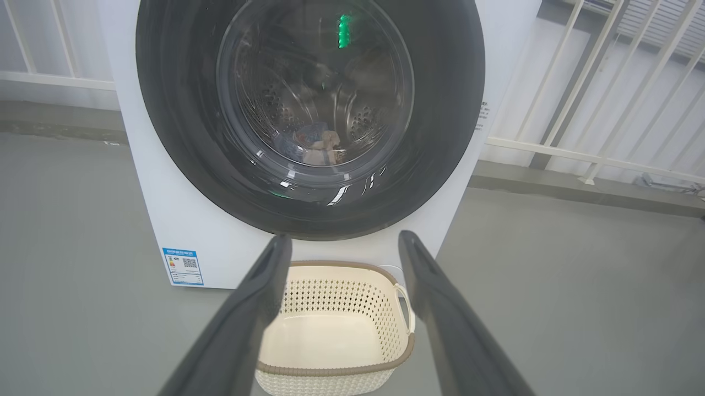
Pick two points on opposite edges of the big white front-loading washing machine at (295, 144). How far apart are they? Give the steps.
True size ≈ 56.7 cm
Opposite edges: (130, 144), (482, 144)
Apparent size = 482 - 130 = 352 px
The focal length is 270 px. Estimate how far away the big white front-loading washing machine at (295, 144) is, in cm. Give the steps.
Depth = focal length × true size / apparent size = 270 × 56.7 / 352 = 43.5 cm
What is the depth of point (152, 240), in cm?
70.0
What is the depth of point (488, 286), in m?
0.75
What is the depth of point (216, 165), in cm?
41.2
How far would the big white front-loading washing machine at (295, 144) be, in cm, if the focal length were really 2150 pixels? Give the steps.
Depth = focal length × true size / apparent size = 2150 × 56.7 / 352 = 346.3 cm
